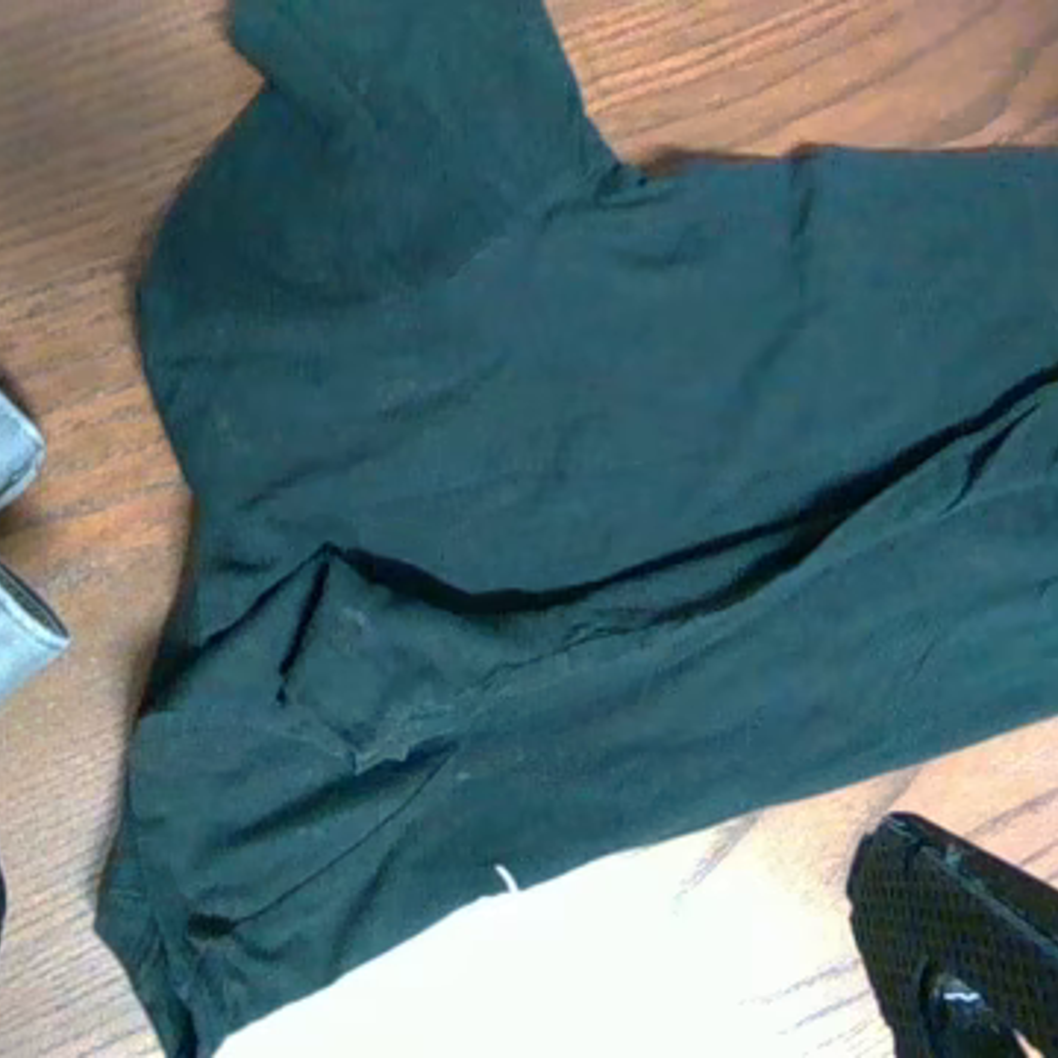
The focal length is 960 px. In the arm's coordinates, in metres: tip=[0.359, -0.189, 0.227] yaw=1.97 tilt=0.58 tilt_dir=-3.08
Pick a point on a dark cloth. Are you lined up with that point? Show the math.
Dark cloth: pixel (747, 471)
Where the gripper would land: (279, 692)
Gap right in the picture ≈ 0.174 m
Gap up in the picture ≈ 0.081 m
Picture right, in the arm's axes = (cos(yaw), sin(yaw)) = (cos(1.97), sin(1.97)) = (-0.389, 0.921)
Picture up, in the arm's axes = (-sin(yaw), cos(yaw)) = (-0.921, -0.389)
Move = gap right × picture right + gap up × picture up = 0.174 × (-0.389, 0.921) + 0.081 × (-0.921, -0.389) = (-0.142, 0.129) m
Target = tip + move = (0.359, -0.189) + (-0.142, 0.129) = (0.217, -0.060) m
Distance to move = √((-0.142)² + 0.129²) = 0.192 m
Lined up (within 0.02 m)? 0.192 ≥ 0.02, so no
